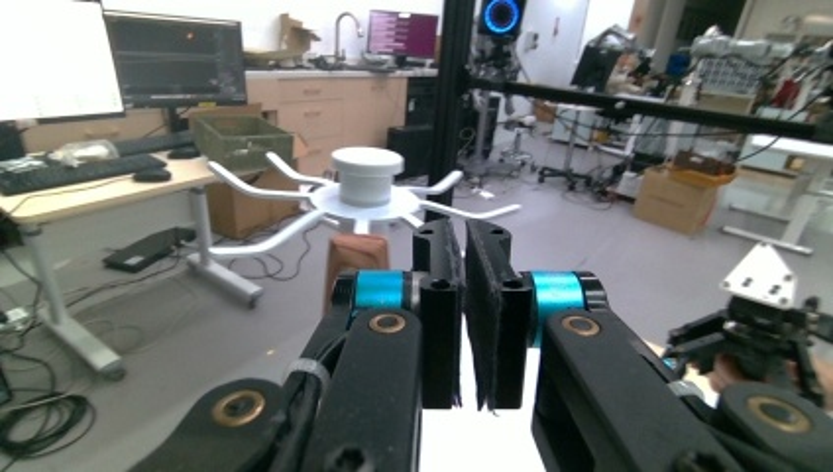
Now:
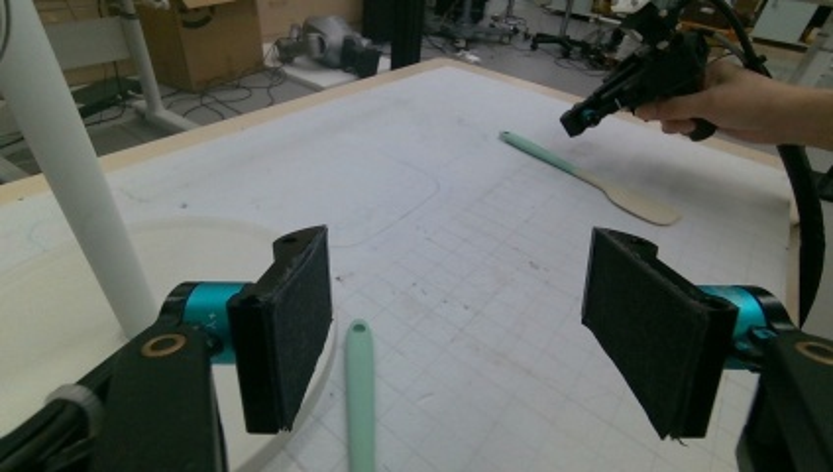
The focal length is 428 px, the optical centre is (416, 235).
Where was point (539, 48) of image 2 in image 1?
[546, 181]
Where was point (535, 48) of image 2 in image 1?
[542, 181]
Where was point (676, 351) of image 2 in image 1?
on the gripper
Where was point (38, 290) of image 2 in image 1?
out of view
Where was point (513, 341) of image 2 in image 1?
out of view
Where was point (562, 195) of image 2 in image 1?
out of view
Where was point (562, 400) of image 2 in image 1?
out of view
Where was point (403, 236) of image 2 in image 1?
out of view
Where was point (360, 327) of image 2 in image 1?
out of view
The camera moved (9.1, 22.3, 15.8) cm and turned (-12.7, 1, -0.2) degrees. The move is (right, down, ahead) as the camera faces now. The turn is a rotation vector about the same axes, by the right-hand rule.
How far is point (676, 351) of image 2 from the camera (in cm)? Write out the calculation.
Match in image 1: it moves with the camera, so can't triangulate
Estimated depth ≈ 7.2 cm
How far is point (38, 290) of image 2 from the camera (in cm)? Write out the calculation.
Match in image 1: out of view, so can't triangulate
Estimated depth ≈ 24.7 cm
